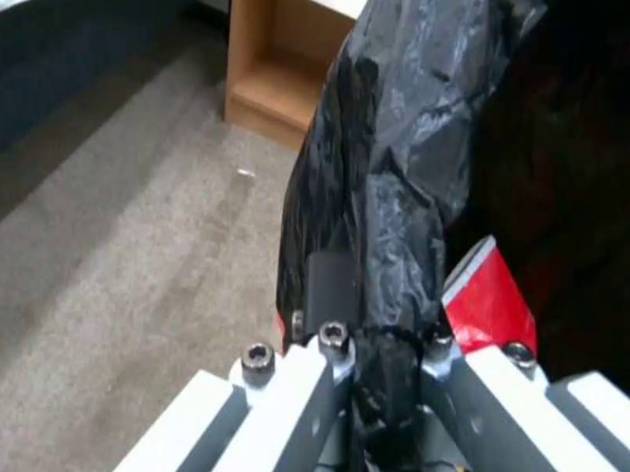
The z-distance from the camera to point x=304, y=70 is 1061 millimeters.
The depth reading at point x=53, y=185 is 712 millimeters.
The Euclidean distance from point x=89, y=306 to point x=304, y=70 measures 712 millimeters.
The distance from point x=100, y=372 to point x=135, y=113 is 514 millimeters.
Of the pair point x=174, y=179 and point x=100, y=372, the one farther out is point x=174, y=179.
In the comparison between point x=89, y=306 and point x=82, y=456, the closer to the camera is point x=82, y=456.
